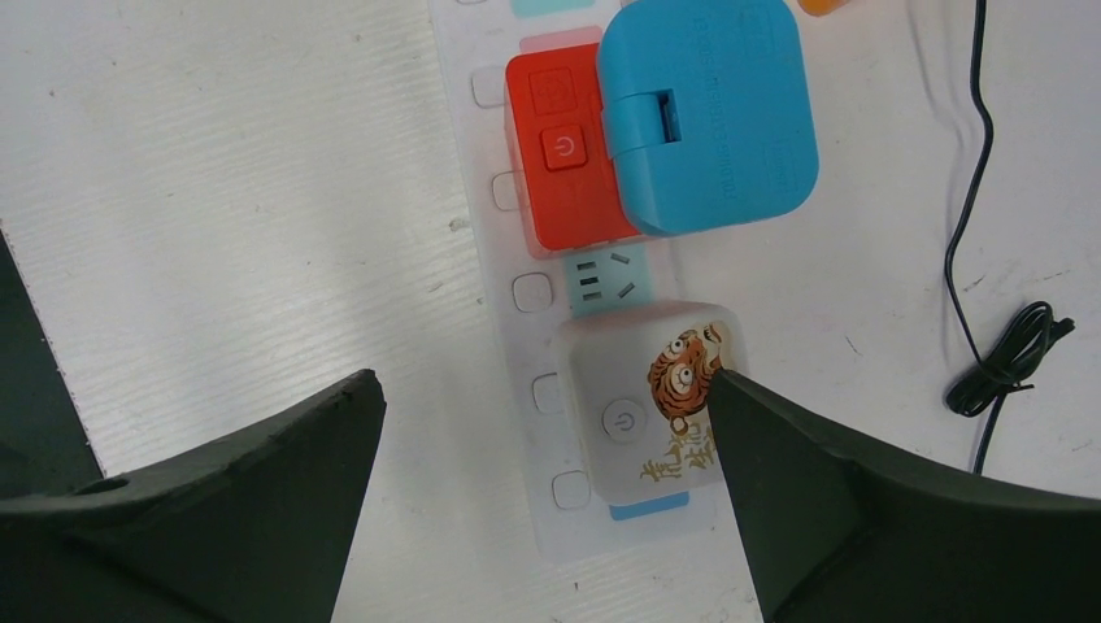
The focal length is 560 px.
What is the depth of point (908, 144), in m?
0.264
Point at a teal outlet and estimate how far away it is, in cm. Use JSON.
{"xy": [605, 271], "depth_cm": 22.7}
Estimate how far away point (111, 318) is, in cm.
24.3
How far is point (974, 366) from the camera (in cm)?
27.1
